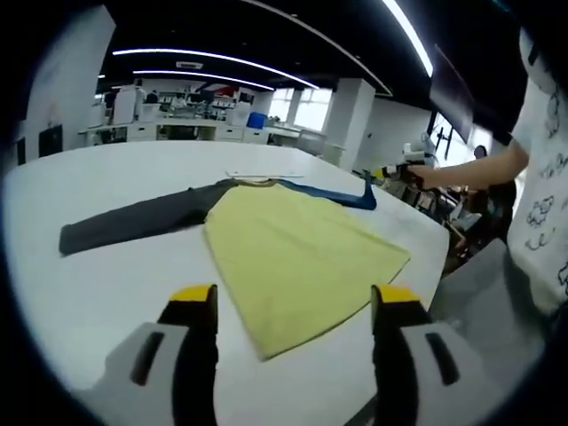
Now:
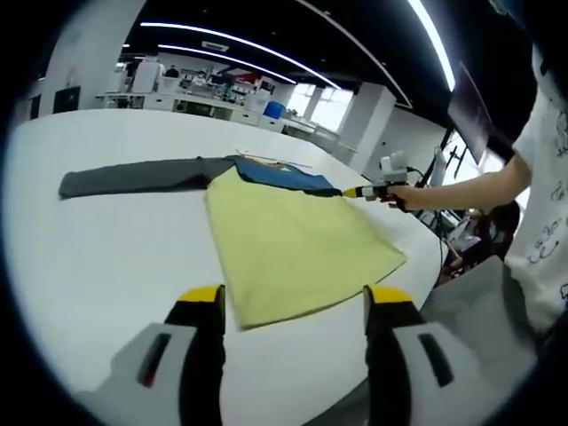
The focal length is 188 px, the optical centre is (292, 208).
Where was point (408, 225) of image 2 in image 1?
[408, 221]
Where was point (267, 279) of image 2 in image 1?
[278, 307]
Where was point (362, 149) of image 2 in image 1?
[349, 145]
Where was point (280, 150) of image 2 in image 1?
[269, 164]
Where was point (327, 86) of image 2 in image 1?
[306, 88]
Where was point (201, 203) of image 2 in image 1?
[200, 239]
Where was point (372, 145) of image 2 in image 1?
[358, 140]
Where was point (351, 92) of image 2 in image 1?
[329, 90]
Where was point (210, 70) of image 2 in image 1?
[188, 89]
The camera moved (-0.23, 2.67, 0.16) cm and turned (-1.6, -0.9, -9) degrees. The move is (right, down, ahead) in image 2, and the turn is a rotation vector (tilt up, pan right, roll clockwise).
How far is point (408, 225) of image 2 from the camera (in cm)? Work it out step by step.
Same point in image 1: (408, 221)
Lens distortion: too large to triangulate
Estimated depth ≈ 59.3 cm
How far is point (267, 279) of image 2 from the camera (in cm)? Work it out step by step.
Same point in image 1: (278, 307)
Lens distortion: too large to triangulate
Estimated depth ≈ 19.8 cm
